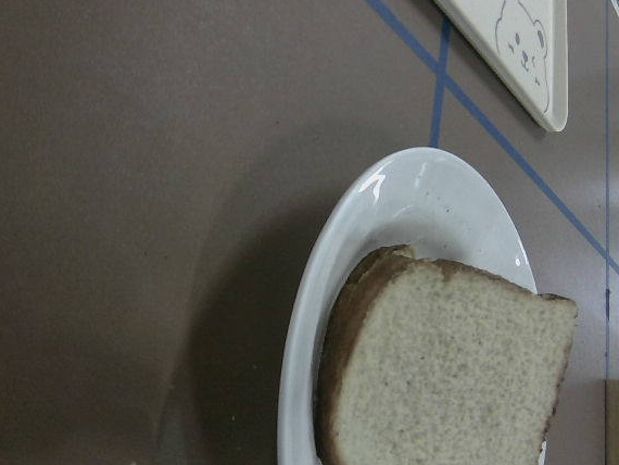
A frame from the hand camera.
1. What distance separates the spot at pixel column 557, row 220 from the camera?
about 0.470 m
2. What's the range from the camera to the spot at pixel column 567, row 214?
about 0.493 m
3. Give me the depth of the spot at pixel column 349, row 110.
about 0.253 m
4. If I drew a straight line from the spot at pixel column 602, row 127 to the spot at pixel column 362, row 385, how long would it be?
about 0.580 m
